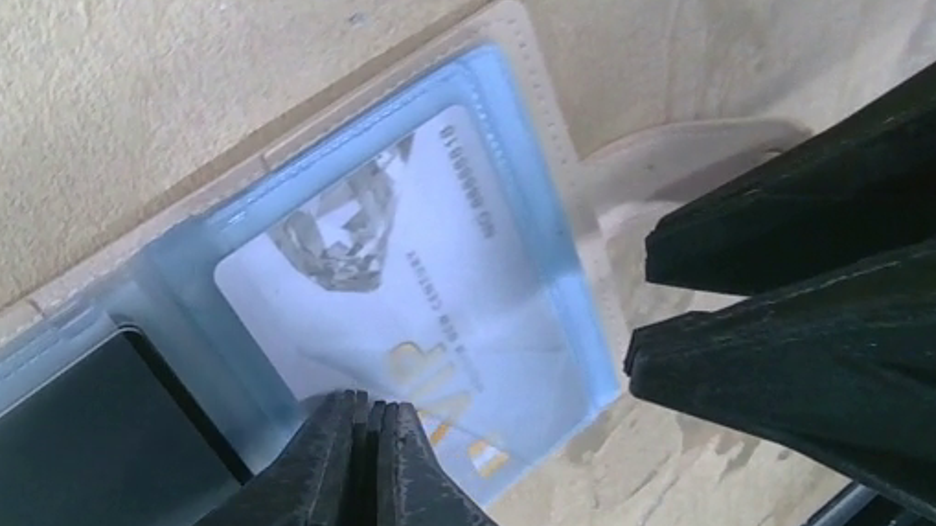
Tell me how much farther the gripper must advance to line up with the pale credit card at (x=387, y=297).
roughly 0.021 m

